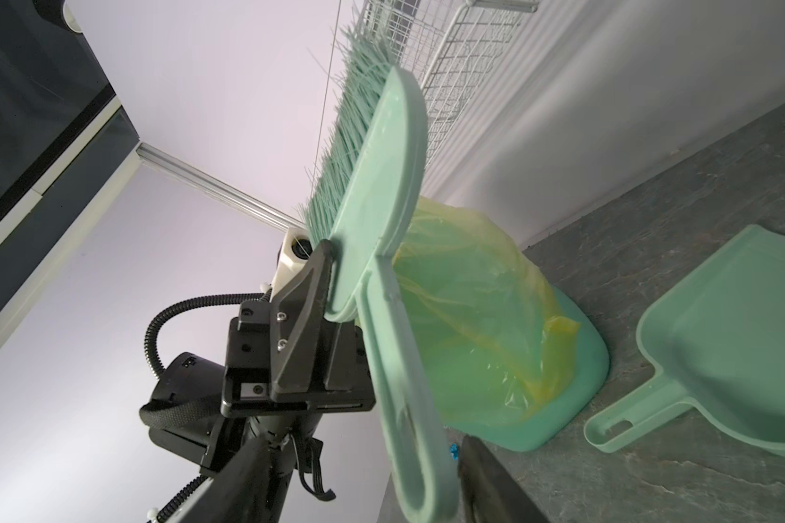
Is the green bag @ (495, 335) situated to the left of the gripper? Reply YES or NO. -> NO
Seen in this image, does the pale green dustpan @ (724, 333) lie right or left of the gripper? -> right
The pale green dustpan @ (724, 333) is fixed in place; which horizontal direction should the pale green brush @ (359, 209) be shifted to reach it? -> right
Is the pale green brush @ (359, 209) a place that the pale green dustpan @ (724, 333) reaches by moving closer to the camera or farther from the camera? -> closer
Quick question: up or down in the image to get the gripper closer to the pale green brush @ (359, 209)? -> up
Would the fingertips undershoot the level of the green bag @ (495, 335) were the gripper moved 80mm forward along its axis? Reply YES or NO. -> YES
